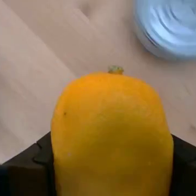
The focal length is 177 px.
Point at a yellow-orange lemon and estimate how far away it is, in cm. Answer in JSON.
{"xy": [111, 133], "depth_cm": 6.5}
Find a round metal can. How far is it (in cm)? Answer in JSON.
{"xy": [195, 24], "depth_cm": 12.6}
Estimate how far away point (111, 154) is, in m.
0.07
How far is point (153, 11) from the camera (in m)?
0.13
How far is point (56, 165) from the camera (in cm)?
6.8
